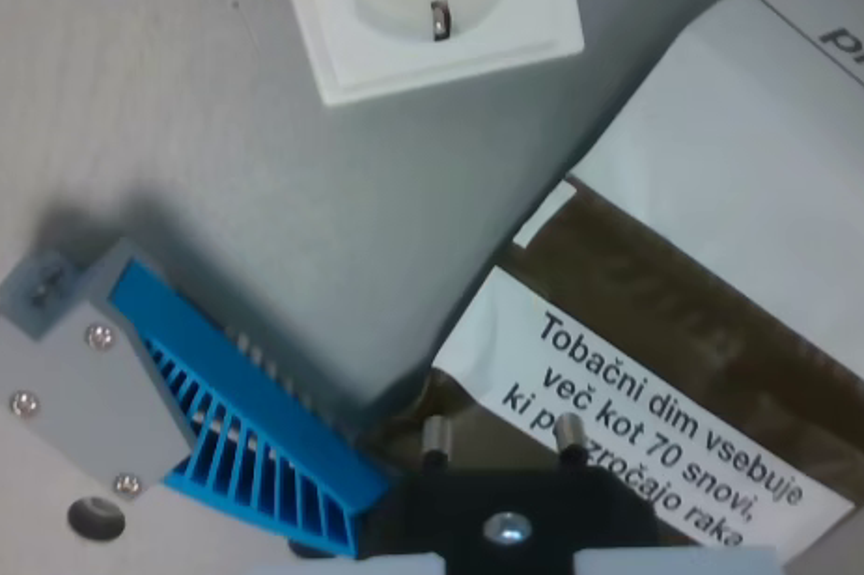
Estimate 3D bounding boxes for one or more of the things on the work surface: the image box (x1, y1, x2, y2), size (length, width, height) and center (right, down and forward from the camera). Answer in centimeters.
- blue gray plastic part: [110, 261, 388, 554], [10.1, 3.4, 3.4], [-5.8, 3.8, 33.4] cm

